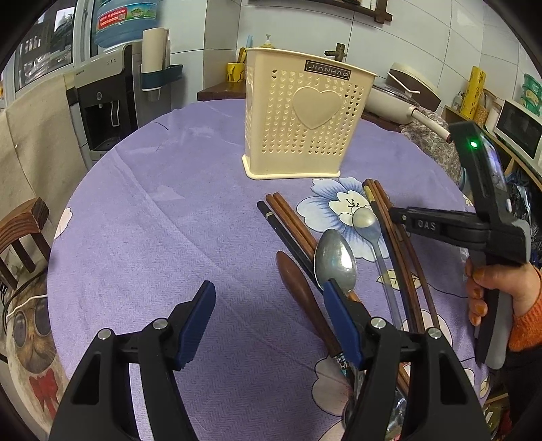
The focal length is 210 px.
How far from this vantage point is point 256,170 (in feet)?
0.799

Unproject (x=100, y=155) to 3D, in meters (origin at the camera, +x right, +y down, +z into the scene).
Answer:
(-0.722, -0.311, 0.620)

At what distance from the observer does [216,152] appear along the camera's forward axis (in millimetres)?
281

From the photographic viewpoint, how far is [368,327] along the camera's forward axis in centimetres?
6.8

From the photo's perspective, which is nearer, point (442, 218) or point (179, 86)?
point (442, 218)

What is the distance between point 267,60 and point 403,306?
253 mm

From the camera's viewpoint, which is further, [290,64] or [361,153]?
[361,153]

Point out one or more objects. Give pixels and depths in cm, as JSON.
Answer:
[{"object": "cream utensil holder", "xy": [298, 115], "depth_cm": 19.5}, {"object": "large metal spoon", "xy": [335, 261], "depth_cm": 15.0}, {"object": "dark wooden spoon", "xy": [298, 285], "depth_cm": 15.0}, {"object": "small pale spoon", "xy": [364, 219], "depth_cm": 20.6}, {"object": "purple flowered tablecloth", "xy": [152, 221], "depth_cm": 18.5}]

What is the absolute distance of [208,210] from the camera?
203 millimetres

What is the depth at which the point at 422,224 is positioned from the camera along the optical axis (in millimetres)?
139

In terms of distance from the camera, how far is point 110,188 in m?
0.211

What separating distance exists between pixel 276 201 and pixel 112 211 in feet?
0.622

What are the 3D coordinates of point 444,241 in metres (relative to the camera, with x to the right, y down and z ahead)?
(0.134, 0.010, 0.118)

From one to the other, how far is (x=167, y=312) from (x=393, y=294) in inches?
7.46

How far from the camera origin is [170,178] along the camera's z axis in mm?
233

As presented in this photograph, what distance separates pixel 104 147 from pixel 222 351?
94.0cm

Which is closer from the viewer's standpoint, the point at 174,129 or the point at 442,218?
the point at 442,218

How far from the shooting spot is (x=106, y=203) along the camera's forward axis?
0.194 meters
